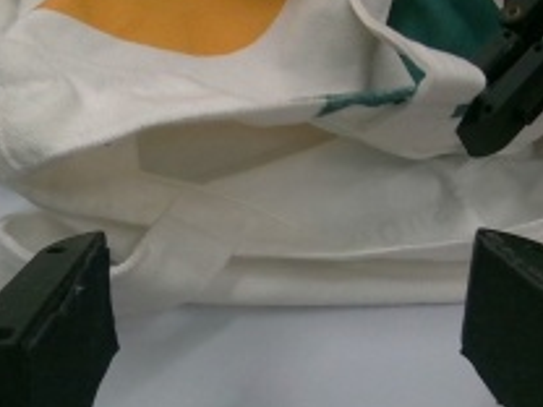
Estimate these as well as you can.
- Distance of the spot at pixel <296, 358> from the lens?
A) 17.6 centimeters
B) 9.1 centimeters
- A
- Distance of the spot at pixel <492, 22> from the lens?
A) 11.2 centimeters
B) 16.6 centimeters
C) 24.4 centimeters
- C
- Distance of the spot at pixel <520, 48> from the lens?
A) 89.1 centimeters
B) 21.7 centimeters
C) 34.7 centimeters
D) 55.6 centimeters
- B
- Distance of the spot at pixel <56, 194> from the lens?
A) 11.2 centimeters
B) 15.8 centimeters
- B
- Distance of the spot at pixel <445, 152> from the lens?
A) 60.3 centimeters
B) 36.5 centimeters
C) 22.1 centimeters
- C
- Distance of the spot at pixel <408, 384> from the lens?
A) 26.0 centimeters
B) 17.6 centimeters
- B
